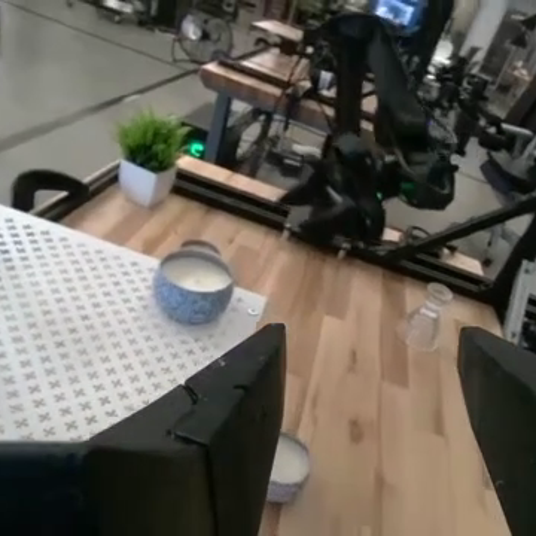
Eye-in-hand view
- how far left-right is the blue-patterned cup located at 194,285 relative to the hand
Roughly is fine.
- Left by 12 cm
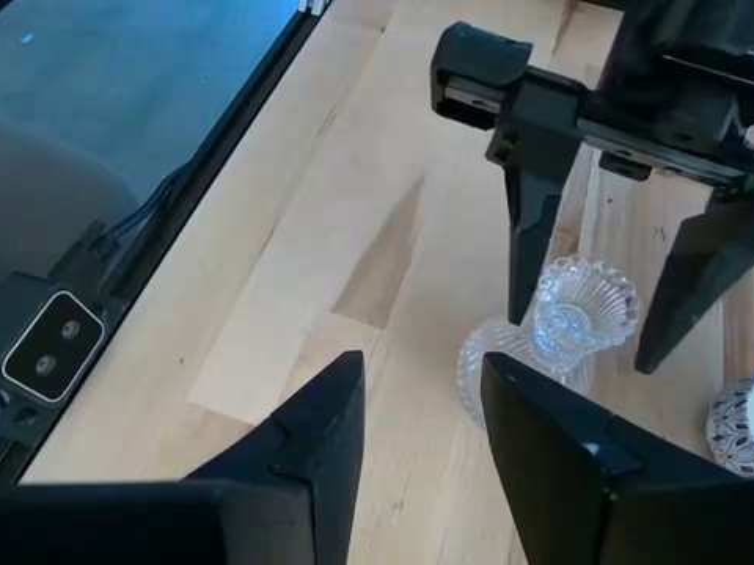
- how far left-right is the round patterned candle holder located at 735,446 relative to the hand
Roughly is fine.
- Right by 15 cm
